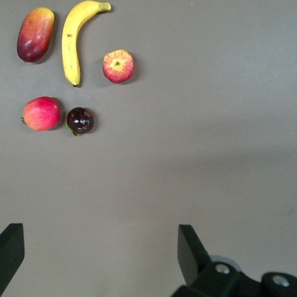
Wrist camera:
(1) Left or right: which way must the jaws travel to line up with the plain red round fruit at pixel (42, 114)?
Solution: left
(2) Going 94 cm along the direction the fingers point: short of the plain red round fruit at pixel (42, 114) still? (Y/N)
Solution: N.
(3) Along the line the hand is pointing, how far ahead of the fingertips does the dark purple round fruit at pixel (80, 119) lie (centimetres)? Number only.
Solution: 41.1
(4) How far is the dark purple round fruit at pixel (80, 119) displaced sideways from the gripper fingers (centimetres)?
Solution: 6.9 to the left
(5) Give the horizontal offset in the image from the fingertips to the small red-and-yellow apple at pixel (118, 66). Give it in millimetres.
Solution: 13 to the right
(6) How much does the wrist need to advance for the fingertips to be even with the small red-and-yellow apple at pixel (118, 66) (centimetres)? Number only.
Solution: 38.9
